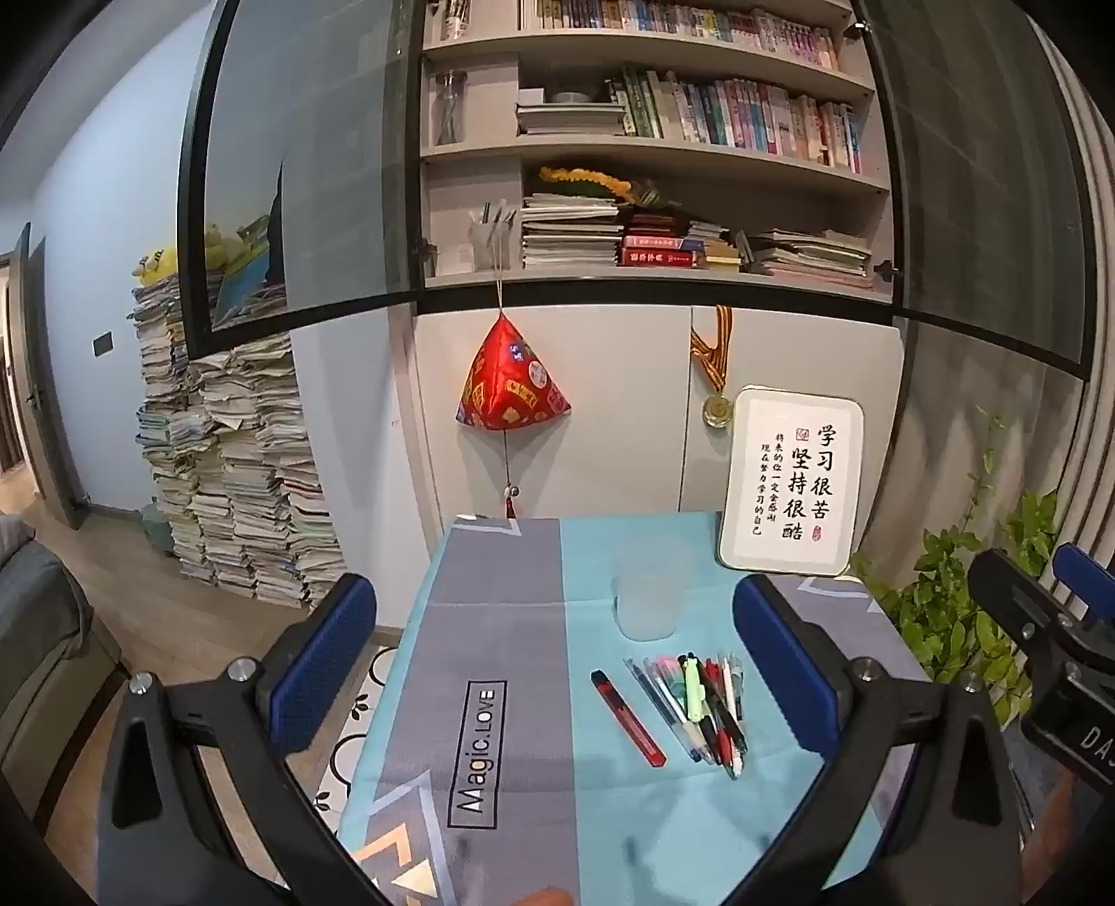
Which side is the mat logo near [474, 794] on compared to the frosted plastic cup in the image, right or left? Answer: left
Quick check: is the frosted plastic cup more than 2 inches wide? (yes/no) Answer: yes
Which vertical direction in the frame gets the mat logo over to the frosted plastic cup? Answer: up
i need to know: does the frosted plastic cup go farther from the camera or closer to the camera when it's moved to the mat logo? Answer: closer
